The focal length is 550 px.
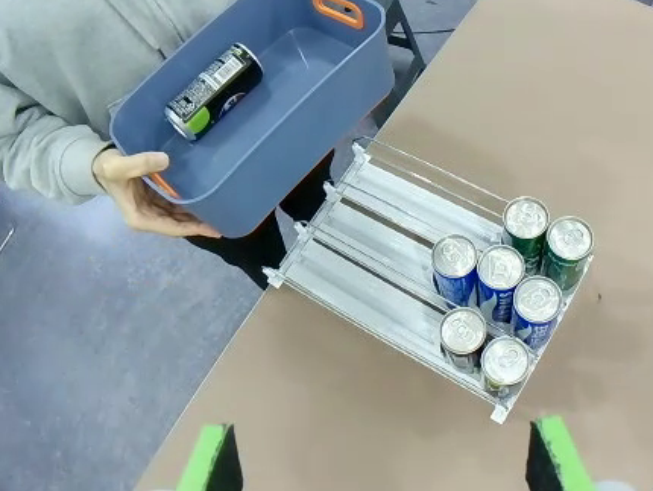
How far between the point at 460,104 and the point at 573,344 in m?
0.408

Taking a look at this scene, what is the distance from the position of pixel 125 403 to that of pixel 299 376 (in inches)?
51.31

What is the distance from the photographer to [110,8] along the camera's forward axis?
1.814 feet

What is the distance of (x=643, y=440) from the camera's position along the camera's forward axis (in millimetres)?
561

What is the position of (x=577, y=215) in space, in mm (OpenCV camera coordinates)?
(346, -44, 699)

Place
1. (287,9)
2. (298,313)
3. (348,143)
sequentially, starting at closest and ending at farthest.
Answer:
(287,9) < (298,313) < (348,143)

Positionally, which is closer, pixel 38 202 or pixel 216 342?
pixel 216 342

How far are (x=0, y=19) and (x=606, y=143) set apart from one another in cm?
81.5

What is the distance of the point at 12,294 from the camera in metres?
2.129

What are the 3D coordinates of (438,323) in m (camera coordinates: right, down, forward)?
(0.143, 0.100, 0.689)

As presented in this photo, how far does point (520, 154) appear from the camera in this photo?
76.0cm

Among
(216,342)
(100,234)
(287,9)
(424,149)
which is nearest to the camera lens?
(287,9)

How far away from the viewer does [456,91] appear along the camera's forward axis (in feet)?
2.734

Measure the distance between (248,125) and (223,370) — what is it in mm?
348

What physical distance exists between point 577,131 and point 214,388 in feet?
2.143

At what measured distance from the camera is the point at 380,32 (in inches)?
19.95

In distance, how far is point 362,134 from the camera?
1.945 meters

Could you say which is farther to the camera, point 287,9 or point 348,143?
point 348,143

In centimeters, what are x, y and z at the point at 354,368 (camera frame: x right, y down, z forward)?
(3.5, 16.1, 70.3)

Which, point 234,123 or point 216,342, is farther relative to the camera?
point 216,342

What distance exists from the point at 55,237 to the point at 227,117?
1.890m

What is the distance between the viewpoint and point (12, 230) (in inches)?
89.86

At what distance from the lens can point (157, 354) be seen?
181.4 cm
